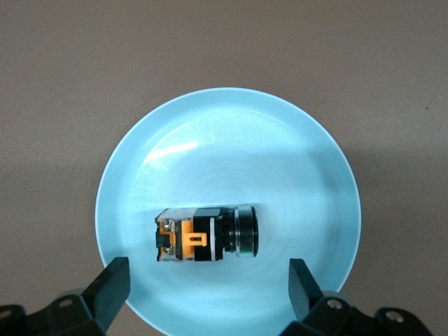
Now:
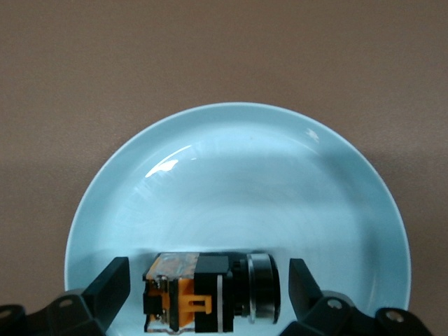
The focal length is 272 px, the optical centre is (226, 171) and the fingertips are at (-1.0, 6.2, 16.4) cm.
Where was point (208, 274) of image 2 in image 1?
[203, 217]
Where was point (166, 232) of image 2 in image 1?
[171, 192]
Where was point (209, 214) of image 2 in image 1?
[205, 177]
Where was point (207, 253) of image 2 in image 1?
[204, 207]
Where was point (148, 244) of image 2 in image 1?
[157, 202]
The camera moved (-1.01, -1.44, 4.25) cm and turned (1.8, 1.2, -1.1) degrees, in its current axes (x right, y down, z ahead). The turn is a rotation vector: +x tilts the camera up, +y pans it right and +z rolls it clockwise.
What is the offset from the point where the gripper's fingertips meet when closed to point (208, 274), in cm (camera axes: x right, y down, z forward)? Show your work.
Same point in image 1: (203, 217)
Lens distortion: small
With the camera's turn undone = (203, 217) rotated by (-1.8, -1.2, 1.1) degrees = (196, 225)
Parallax in y = 225 - 274 = -49 px
Pixels from centre = 225 - 171 = 54 px
Depth = (focal length × move down - pixels from centre × move ahead) / parallax = (272 × (-1.44) - 54 × 4.25) / (-49) = (-391.68 - 229.5) / (-49) = -621.18 / (-49) = 12.7 cm
Right of the camera = (x - centre x) × depth / focal length = (208 - 226) × 12.7 / 272 = -0.8 cm
Down from the camera = (y - centre y) × depth / focal length = (274 - 171) × 12.7 / 272 = 4.8 cm
Offset = (right, down, depth) - fingertips = (-0.8, 4.8, 12.7) - (-1.0, 6.2, 16.4) = (0.2, -1.4, -3.7) cm
Would the fingertips close on that exact spot? maybe
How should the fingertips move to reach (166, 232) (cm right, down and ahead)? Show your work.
Same point in image 1: (171, 192)
Lens distortion: small
With the camera's turn undone = (171, 192) rotated by (-1.8, -1.2, 1.1) degrees = (164, 200)
Parallax in y = 200 - 232 = -32 px
Pixels from centre = 200 - 171 = 29 px
Depth = (focal length × move down - pixels from centre × move ahead) / parallax = (272 × (-1.44) - 29 × 4.25) / (-32) = (-391.68 - 123.25) / (-32) = -514.93 / (-32) = 16.1 cm
Right of the camera = (x - centre x) × depth / focal length = (166 - 226) × 16.1 / 272 = -3.6 cm
Down from the camera = (y - centre y) × depth / focal length = (232 - 171) × 16.1 / 272 = 3.6 cm
Offset = (right, down, depth) - fingertips = (-3.6, 3.6, 16.1) - (-1.0, 6.2, 16.4) = (-2.6, -2.6, -0.3) cm
Would the fingertips close on that exact spot? no
